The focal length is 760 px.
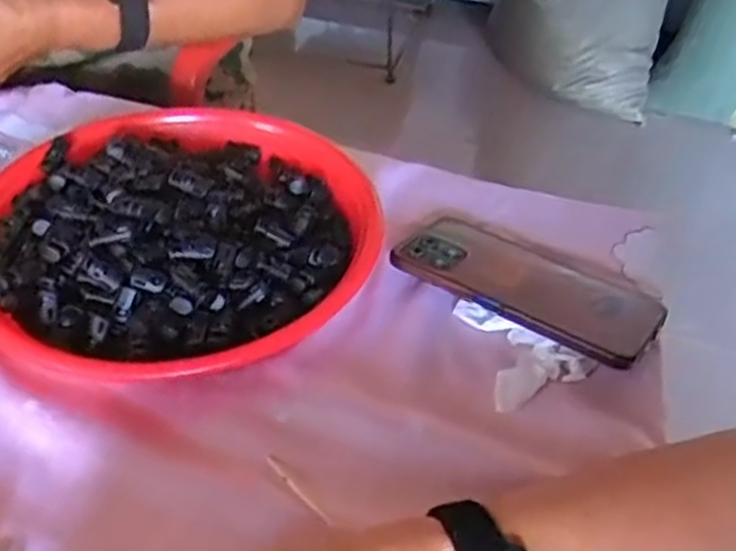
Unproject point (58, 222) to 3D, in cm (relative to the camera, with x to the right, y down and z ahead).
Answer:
(-18.8, -3.2, 46.6)

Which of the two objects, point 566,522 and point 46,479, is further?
point 46,479

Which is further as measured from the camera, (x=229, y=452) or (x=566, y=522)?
(x=229, y=452)

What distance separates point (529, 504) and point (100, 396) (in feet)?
0.757

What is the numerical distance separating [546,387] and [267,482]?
165 millimetres

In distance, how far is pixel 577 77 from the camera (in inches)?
64.57

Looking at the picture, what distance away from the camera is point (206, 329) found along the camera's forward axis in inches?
16.58

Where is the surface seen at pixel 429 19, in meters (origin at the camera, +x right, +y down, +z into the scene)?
(0.169, -0.708, 2.101)

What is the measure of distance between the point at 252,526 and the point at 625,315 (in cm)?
24.8

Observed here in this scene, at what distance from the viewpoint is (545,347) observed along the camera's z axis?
0.439 meters

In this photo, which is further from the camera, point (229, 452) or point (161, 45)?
point (161, 45)

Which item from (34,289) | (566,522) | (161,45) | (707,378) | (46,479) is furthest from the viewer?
(707,378)

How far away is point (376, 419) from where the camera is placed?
407mm

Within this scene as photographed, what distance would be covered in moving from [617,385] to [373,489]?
0.157m

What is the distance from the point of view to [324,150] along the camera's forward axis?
0.553 meters

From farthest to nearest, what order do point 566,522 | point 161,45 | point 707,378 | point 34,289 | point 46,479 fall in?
point 707,378 → point 161,45 → point 34,289 → point 46,479 → point 566,522

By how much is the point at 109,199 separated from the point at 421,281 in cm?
19.7

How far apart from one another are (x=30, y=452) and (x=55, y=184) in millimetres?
189

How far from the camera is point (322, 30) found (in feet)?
7.084

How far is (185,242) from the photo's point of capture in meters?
0.450

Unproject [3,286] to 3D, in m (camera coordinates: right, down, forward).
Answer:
(-0.202, 0.006, 0.424)

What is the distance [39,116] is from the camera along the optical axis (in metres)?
0.612

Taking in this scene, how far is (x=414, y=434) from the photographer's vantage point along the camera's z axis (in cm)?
40.1
